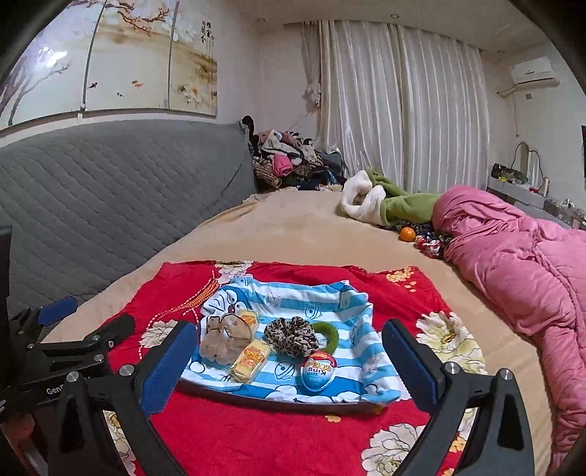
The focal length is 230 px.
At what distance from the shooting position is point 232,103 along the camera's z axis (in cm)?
167.7

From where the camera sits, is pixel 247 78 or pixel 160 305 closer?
pixel 160 305

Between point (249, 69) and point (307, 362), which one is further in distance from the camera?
point (249, 69)

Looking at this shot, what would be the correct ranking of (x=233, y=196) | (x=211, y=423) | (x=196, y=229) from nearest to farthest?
(x=211, y=423) → (x=196, y=229) → (x=233, y=196)

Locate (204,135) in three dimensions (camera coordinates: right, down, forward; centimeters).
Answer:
(-53.7, -74.3, 117.1)

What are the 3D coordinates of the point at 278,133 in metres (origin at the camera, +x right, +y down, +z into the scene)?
(-0.123, -1.152, 1.891)

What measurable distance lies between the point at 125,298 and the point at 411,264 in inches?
34.16

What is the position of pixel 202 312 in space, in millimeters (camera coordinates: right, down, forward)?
(-176, 112, 413)

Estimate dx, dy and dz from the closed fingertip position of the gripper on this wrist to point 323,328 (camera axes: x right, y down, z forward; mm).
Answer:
(60, 100, 277)

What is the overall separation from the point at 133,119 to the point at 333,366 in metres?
1.336

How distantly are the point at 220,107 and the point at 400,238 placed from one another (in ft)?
5.616

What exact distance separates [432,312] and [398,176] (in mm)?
2287

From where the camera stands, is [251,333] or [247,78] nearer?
[251,333]

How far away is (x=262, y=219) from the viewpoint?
1071mm

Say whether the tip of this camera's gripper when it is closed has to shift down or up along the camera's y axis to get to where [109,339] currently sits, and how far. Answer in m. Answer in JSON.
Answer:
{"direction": "down", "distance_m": 0.022}

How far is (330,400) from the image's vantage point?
10.20 inches

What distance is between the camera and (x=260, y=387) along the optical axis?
28.8 centimetres

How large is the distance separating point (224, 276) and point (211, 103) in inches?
61.53

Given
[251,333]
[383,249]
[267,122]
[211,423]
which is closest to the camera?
[211,423]

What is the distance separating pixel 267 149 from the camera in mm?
1830

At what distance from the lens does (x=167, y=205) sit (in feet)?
2.904

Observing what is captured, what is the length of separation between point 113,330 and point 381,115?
268.9cm

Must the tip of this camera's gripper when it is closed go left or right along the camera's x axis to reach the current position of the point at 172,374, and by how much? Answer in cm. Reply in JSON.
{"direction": "left", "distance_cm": 5.3}

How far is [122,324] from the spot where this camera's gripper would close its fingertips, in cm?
13.2

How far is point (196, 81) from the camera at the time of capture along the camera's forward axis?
115.0cm

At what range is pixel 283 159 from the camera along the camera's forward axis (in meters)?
1.744

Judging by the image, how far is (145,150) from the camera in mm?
743
